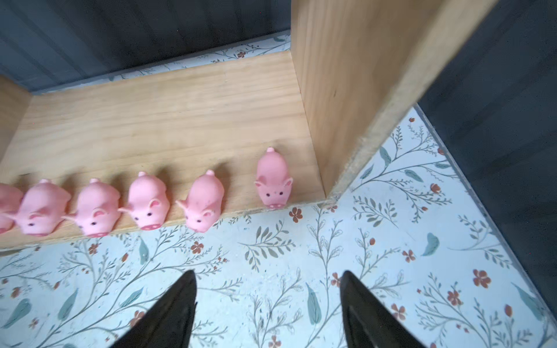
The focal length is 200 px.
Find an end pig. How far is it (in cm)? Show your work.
Position in the image: (273, 180)
Edges: (256, 175), (293, 181)
Apparent size = sqrt((293 - 256)^2 + (181 - 175)^2) = 37 px
Actual size ≈ 3.3 cm
Depth = focal length * actual size / apparent size = 200 * 3.3 / 37 = 17.8 cm
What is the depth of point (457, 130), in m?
0.282
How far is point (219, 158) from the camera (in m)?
0.211
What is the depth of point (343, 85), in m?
0.109
